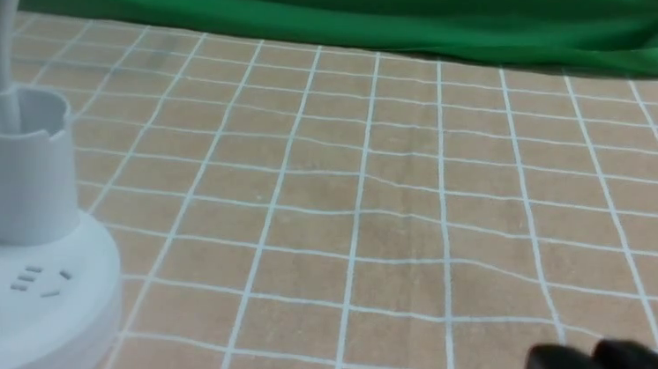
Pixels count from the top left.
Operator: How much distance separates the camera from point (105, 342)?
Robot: 0.34 metres from the camera.
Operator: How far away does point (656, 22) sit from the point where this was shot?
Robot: 0.61 metres from the camera.
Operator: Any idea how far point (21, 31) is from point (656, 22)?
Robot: 0.50 metres or so.
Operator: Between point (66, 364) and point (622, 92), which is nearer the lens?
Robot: That would be point (66, 364).
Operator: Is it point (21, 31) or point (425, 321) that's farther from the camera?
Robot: I think point (21, 31).
